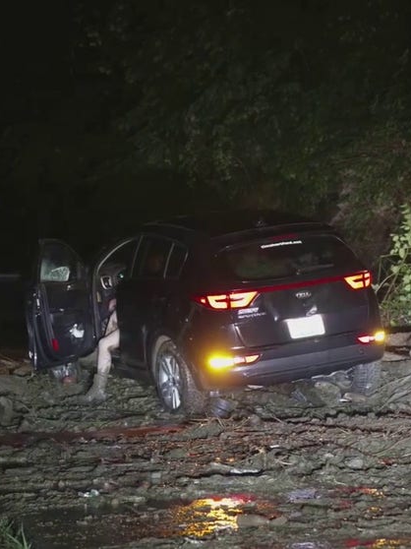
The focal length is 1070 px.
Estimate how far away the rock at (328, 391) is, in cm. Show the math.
Endpoints: (316, 393), (341, 393)
Actual size: about 21.9 cm
Size in the image = 341 - 316 = 25 px
Depth = focal length * actual size / size in the image = 1070 * 21.9 / 25 = 937.3 cm
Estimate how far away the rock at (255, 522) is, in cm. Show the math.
Endpoints: (236, 521), (269, 521)
Actual size: about 18.7 cm
Size in the image = 269 - 236 = 33 px
Depth = focal length * actual size / size in the image = 1070 * 18.7 / 33 = 606.3 cm
